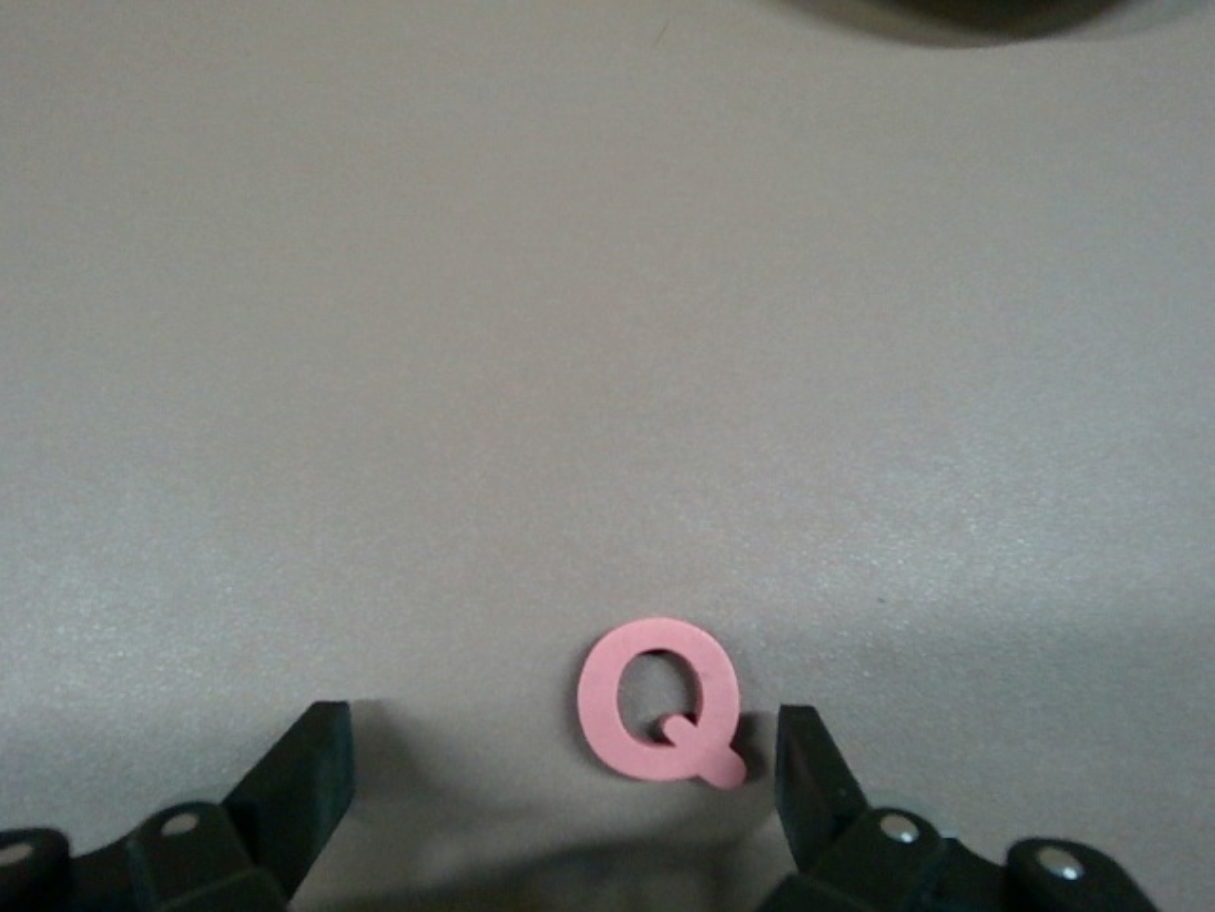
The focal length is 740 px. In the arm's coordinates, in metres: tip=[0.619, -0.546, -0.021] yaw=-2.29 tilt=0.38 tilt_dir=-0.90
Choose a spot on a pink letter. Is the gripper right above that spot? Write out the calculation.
Pink letter: pixel (697, 751)
Going straight down, the gripper lands at: (567, 742)
Error right in the image ≈ 0.026 m
Error up in the image ≈ -0.001 m
Image right, in the arm's axes = (cos(yaw), sin(yaw)) = (cos(-2.29), sin(-2.29)) = (-0.659, -0.752)
Image up, in the arm's axes = (-sin(yaw), cos(yaw)) = (0.752, -0.659)
Move = error right × image right + error up × image up = 0.026 × (-0.659, -0.752) + (-0.001) × (0.752, -0.659) = (-0.018, -0.019) m
Goal = tip + move = (0.619, -0.546) + (-0.018, -0.019) = (0.601, -0.565) m
Distance to move = √((-0.018)² + (-0.019)²) = 0.026 m
Lined up (within 0.02 m)? 0.026 ≥ 0.02, so no
